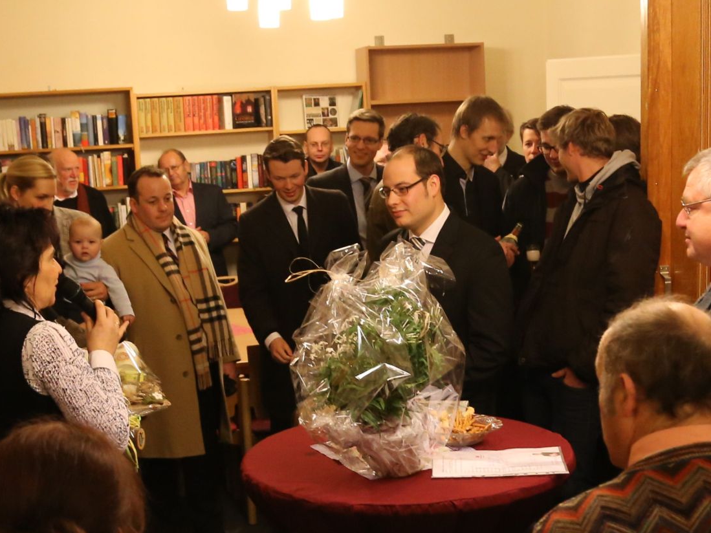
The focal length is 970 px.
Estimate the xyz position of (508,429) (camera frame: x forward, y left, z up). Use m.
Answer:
(2.93, -0.46, -0.49)

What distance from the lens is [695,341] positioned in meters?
1.54

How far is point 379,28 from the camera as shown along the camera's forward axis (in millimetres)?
8416

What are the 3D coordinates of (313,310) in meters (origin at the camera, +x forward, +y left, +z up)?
(2.69, 0.12, -0.12)

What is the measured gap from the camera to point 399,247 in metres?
2.75

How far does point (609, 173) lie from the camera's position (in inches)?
137

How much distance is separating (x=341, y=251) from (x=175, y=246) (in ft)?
4.88

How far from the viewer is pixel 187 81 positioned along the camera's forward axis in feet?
27.2

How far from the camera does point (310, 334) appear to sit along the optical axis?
8.40 feet

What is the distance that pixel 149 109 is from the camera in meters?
8.08

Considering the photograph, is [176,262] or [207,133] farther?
[207,133]

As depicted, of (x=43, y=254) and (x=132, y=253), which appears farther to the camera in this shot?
(x=132, y=253)

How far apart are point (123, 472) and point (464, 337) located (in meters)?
1.85

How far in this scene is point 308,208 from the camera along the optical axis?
4.38 m

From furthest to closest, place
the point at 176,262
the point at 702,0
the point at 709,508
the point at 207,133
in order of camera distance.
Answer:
the point at 207,133 > the point at 176,262 > the point at 702,0 > the point at 709,508

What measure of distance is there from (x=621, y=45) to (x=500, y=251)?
4384 millimetres

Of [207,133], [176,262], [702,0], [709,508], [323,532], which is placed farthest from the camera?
[207,133]

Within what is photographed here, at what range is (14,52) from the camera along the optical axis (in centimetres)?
807

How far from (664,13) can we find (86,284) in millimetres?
2471

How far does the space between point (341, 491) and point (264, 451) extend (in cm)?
45

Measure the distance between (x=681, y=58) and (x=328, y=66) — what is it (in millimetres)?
5148

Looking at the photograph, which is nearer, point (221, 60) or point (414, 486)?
point (414, 486)

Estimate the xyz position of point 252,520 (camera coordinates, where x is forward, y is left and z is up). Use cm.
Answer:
(455, 48, -119)
